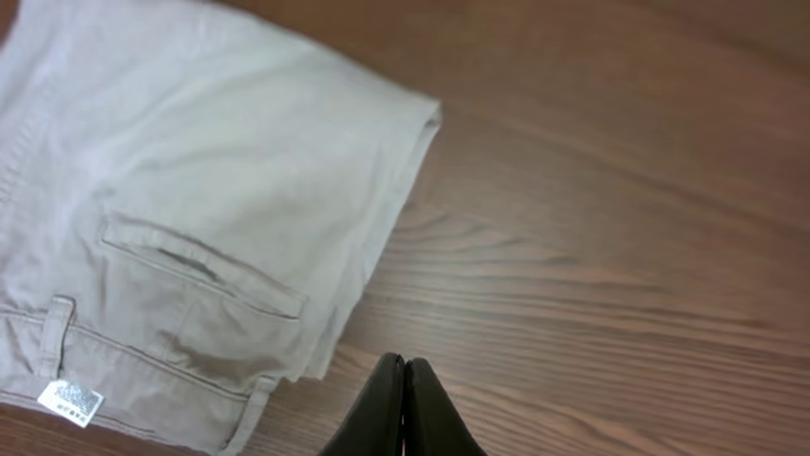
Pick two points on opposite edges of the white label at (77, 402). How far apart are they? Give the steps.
Physical span ~ 3.5 cm
Opposite edges: (47, 386), (94, 412)
Apparent span = sqrt((94 - 47)**2 + (412 - 386)**2) = 54 px
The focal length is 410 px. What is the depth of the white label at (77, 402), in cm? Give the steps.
Depth = focal length * physical span / apparent span = 410 * 3.5 / 54 = 26.6 cm
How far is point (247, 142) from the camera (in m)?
0.279
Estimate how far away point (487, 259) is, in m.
0.335
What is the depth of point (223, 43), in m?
0.285
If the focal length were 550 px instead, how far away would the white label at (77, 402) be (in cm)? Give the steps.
Depth = focal length * physical span / apparent span = 550 * 3.5 / 54 = 35.6 cm
